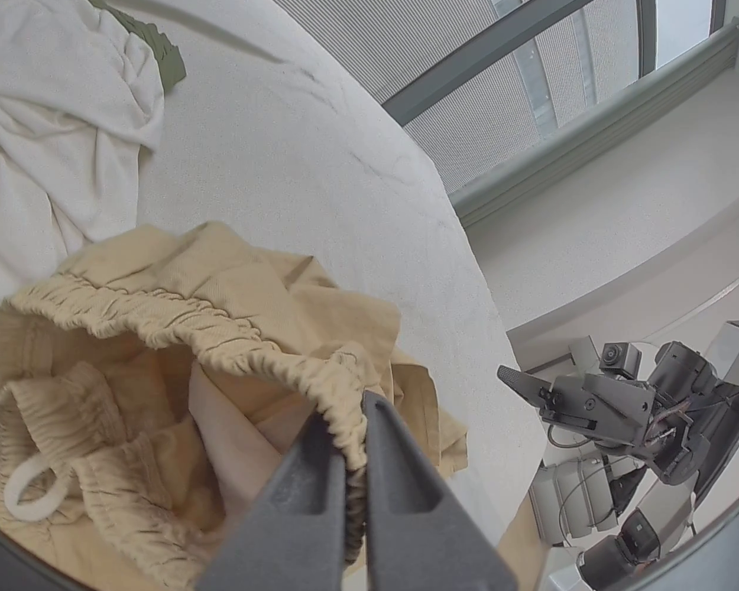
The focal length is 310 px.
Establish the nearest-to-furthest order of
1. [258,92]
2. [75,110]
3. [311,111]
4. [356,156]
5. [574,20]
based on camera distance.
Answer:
[75,110] → [258,92] → [311,111] → [356,156] → [574,20]

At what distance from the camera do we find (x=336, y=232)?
16.25 inches

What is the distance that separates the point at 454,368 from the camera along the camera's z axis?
1.831 feet

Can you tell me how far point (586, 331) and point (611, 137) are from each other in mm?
1420

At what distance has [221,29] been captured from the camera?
33.7 cm

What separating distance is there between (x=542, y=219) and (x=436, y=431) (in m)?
2.01

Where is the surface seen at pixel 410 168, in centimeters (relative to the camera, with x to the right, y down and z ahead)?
(14.9, -44.1, 100.8)

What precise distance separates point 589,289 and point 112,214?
219.0 centimetres

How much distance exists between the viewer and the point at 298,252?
1.085ft

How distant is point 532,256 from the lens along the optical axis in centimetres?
190.1

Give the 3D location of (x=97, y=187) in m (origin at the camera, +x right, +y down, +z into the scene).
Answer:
(-0.164, -0.058, 0.135)

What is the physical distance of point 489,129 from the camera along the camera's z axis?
148.3 cm

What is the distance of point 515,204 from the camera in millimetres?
1941

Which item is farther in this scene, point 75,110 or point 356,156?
point 356,156

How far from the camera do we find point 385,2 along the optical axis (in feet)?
2.83

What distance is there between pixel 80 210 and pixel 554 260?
2188mm

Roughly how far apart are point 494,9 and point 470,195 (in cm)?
106.4

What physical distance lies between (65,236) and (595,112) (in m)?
2.19

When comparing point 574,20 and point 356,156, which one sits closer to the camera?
point 356,156

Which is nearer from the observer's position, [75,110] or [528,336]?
[75,110]

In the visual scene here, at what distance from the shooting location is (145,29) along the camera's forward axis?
17.7 centimetres

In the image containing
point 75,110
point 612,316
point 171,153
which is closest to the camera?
point 75,110

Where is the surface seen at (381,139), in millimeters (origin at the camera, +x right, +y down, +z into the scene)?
(40, -471, 854)
